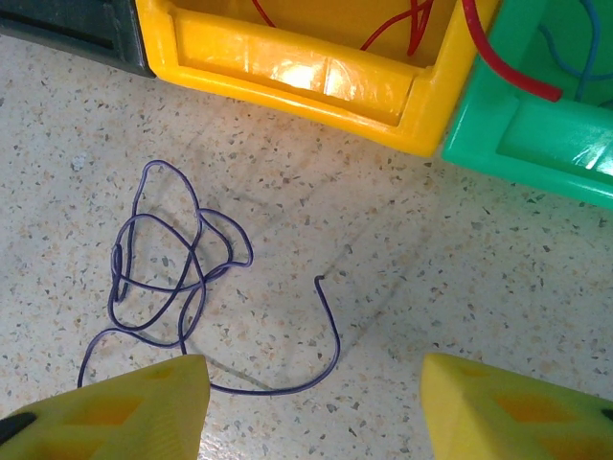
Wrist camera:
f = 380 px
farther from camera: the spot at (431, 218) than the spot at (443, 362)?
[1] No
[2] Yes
[2]
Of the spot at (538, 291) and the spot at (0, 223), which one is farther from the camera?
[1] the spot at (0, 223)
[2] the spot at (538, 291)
[1]
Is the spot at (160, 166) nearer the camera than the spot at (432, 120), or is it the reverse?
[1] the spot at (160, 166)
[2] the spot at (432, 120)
[2]
